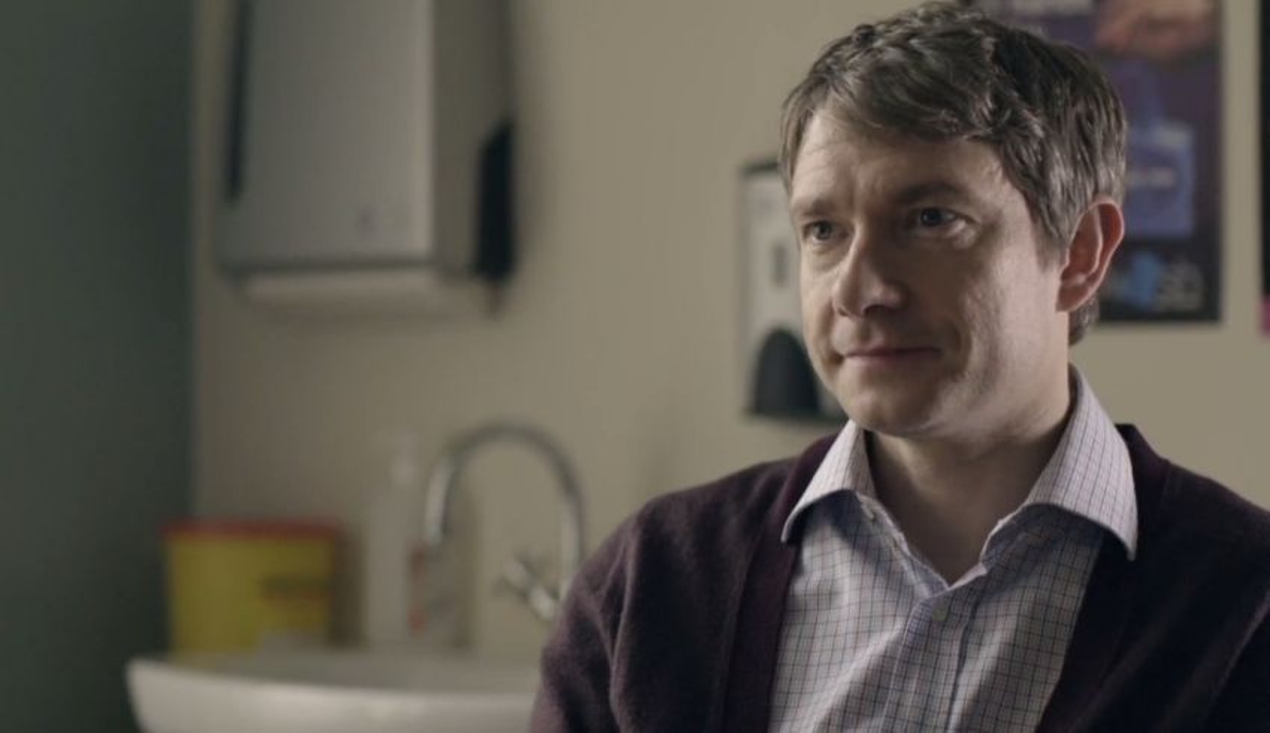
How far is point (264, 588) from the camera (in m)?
2.316
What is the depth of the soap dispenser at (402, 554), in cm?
227.1
